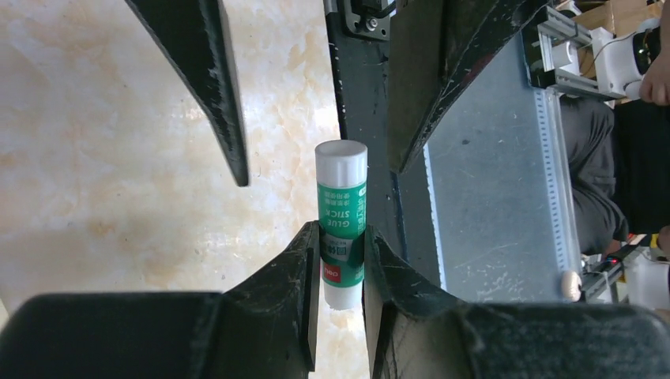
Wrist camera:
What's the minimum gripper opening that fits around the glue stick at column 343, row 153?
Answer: approx. 1.8 centimeters
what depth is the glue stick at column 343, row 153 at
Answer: approx. 12.4 centimeters
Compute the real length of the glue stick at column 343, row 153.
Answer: approx. 7.2 centimeters
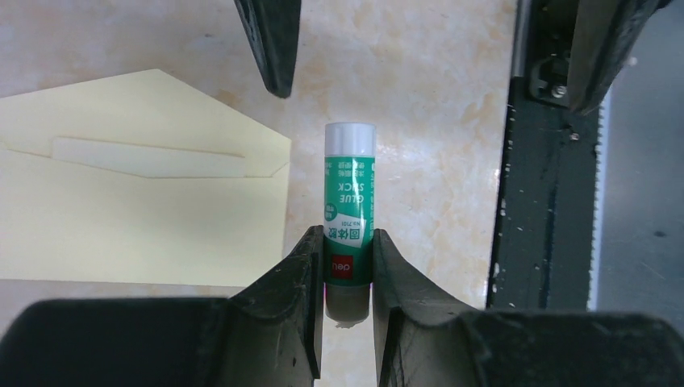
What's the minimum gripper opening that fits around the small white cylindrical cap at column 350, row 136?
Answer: approx. 1.1 centimeters
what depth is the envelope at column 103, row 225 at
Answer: approx. 26.7 centimeters
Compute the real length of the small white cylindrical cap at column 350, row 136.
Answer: approx. 1.8 centimeters
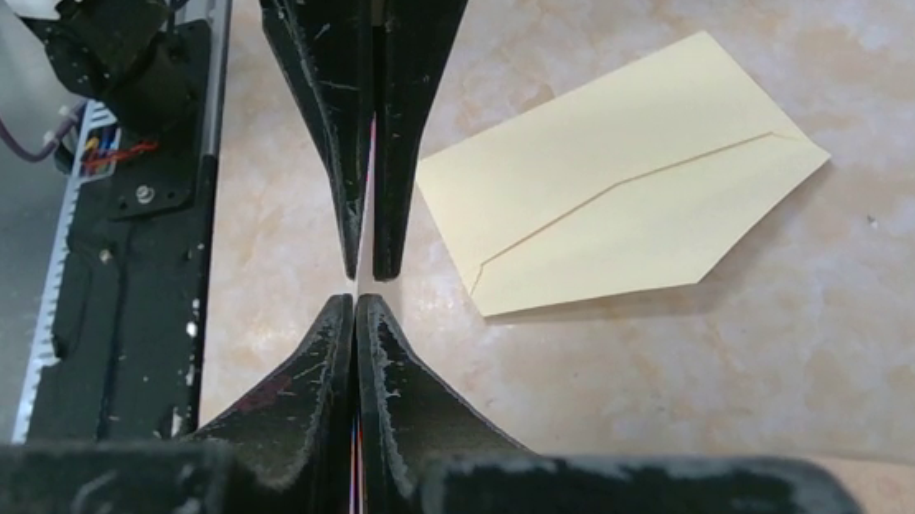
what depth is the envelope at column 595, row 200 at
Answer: approx. 43.6 centimeters
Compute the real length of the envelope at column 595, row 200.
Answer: approx. 21.8 centimeters
